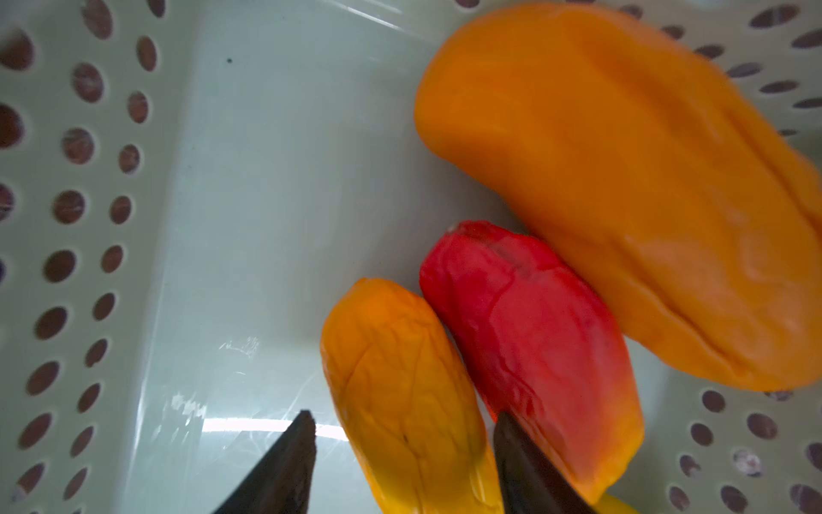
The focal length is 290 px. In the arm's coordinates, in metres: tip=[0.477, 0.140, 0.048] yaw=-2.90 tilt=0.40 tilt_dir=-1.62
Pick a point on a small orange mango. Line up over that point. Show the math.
Small orange mango: at (400, 369)
Where the gripper would land: (403, 423)
Error right in the picture ≈ -0.003 m
Error up in the picture ≈ 0.023 m
Picture right, in the arm's axes = (cos(yaw), sin(yaw)) = (cos(-2.90), sin(-2.90)) = (-0.971, -0.239)
Picture up, in the arm's axes = (-sin(yaw), cos(yaw)) = (0.239, -0.971)
Move = error right × picture right + error up × picture up = -0.003 × (-0.971, -0.239) + 0.023 × (0.239, -0.971) = (0.008, -0.022) m
Target = tip + move = (0.477, 0.140) + (0.008, -0.022) = (0.485, 0.118) m
Distance to move = √(0.008² + (-0.022)²) = 0.023 m
Lined up before moving (within 0.02 m)? 0.023 ≥ 0.02, so no
